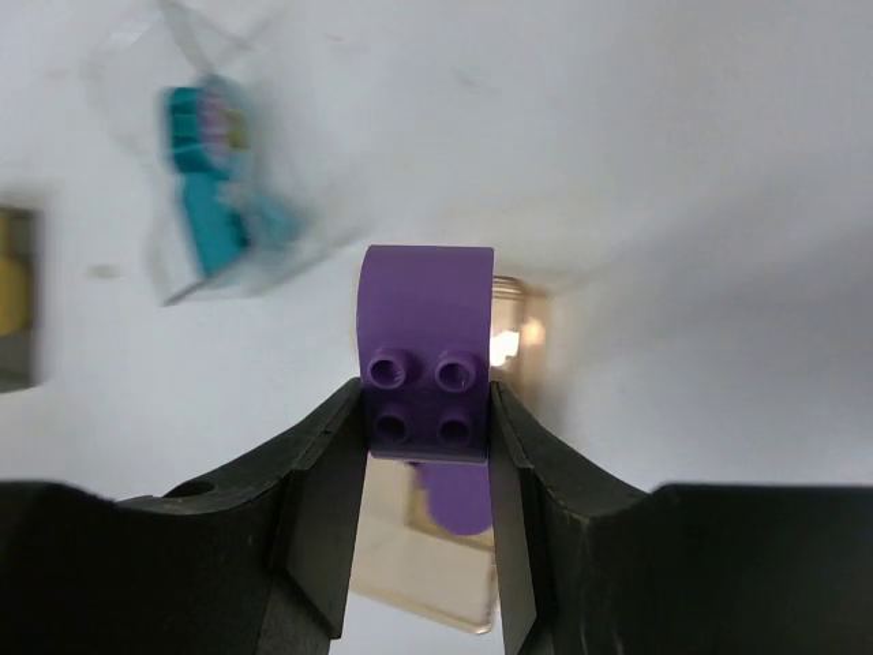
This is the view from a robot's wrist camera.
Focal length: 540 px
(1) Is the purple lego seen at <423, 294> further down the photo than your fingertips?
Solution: No
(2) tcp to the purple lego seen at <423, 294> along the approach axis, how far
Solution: Approximately 0.8 cm
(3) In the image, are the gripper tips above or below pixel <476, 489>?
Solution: Above
